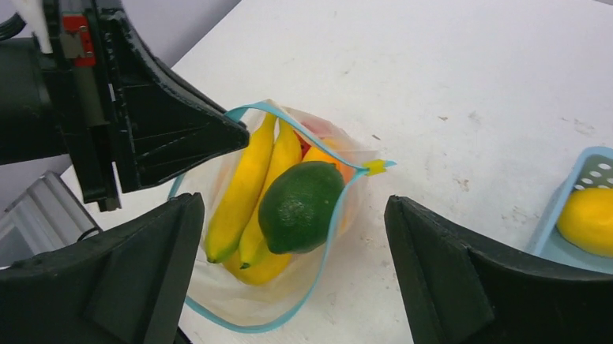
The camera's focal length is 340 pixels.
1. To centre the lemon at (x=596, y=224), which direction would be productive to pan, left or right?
right
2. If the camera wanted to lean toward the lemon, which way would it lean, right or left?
right
